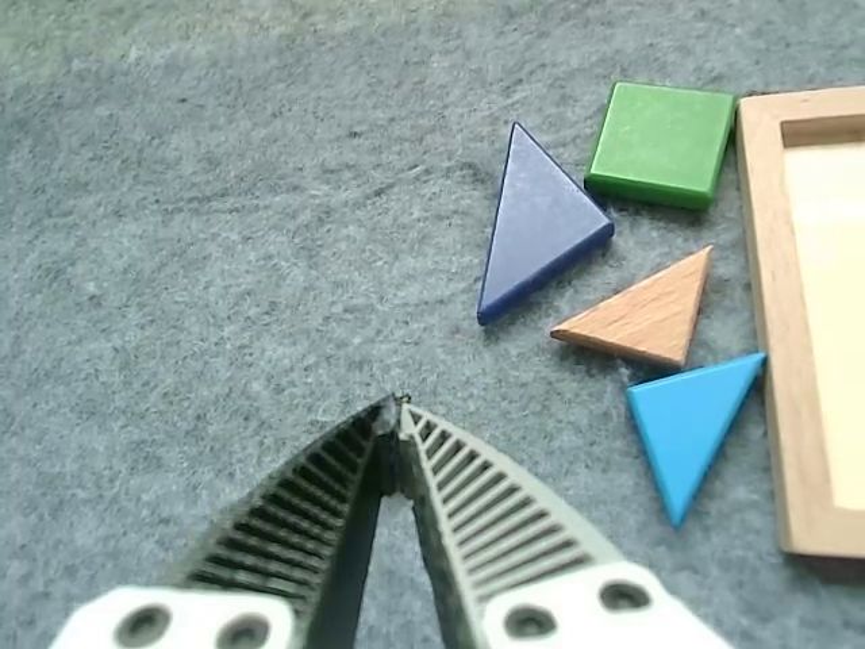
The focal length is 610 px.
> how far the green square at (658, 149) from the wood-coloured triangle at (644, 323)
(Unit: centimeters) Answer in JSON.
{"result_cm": 5.2}
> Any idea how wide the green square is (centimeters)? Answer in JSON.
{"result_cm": 3.3}
